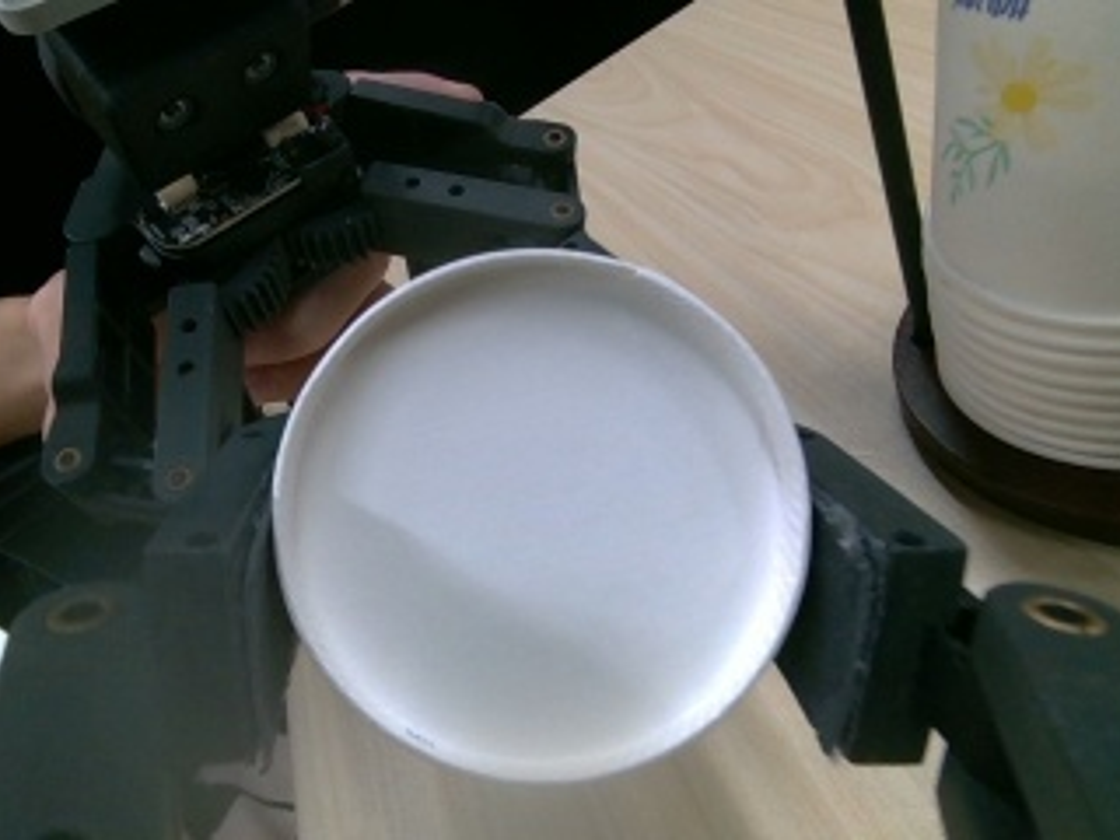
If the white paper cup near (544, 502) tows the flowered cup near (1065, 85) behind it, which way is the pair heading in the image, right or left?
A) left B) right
A
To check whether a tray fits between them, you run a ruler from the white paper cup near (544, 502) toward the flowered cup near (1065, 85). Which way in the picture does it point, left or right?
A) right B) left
A
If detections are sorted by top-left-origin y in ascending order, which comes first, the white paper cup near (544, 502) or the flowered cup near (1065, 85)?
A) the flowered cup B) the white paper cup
A
